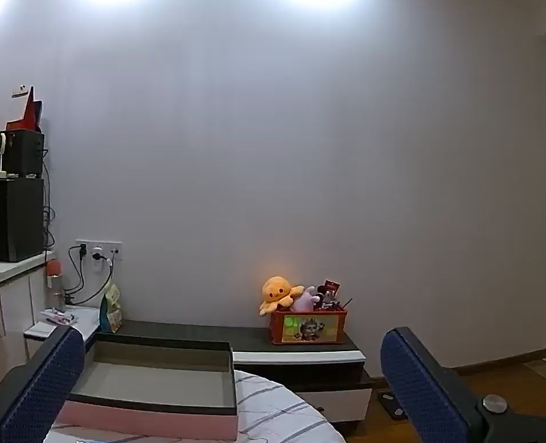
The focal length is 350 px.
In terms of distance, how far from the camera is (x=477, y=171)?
1776 millimetres

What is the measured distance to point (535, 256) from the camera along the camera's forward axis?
1.89 m

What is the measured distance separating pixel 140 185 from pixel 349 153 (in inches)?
38.95

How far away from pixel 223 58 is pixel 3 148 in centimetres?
108.7

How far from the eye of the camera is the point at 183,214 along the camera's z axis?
5.125 feet

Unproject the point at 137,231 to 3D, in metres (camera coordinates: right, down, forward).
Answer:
(-0.618, 0.045, 1.537)

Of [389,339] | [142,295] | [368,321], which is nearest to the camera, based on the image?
[389,339]

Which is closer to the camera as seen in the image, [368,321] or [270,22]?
[270,22]

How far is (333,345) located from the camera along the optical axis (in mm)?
1478

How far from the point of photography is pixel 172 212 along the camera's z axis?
5.101 feet

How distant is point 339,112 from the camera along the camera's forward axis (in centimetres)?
164.0

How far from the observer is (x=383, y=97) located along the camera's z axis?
1.67m

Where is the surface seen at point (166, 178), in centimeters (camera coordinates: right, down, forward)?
(-47.7, -19.5, 154.1)

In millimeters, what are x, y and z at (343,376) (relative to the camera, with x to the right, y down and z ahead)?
(306, 634, 1348)

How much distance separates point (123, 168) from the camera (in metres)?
1.51

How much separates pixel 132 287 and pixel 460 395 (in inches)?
65.19

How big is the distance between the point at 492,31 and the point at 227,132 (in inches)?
74.58

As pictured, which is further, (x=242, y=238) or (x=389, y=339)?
(x=242, y=238)

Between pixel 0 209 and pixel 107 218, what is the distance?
0.51 metres

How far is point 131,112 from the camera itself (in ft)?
4.92

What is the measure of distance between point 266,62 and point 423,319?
1559 millimetres

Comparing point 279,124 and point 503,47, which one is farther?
point 503,47

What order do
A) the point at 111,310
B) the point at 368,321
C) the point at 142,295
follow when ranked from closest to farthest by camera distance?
the point at 111,310 < the point at 142,295 < the point at 368,321
